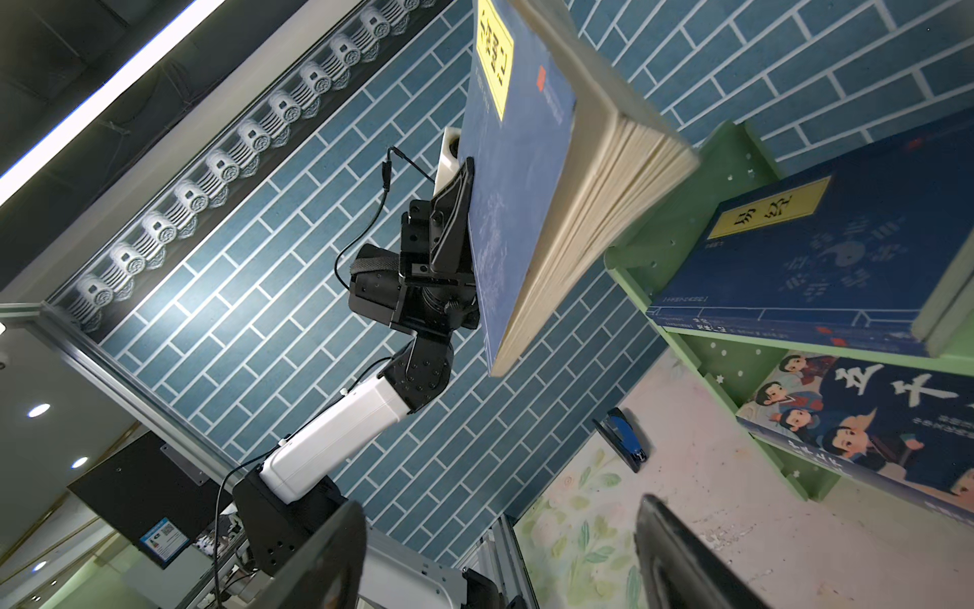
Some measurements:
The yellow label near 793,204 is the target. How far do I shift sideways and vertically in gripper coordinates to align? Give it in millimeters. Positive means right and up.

(+224, +44)

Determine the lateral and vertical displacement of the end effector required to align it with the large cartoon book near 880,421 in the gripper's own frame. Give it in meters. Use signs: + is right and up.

(+0.294, -0.093)

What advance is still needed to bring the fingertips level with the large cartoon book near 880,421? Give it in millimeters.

134

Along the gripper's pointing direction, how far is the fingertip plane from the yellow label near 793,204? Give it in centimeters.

20.0

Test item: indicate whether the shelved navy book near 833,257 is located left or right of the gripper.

right

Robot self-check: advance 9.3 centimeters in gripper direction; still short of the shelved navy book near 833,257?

Yes

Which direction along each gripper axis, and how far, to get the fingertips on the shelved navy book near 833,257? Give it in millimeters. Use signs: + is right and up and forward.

(+201, +27, +132)

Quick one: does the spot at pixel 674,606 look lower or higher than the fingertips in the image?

Lower

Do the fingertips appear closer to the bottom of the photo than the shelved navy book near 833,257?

Yes

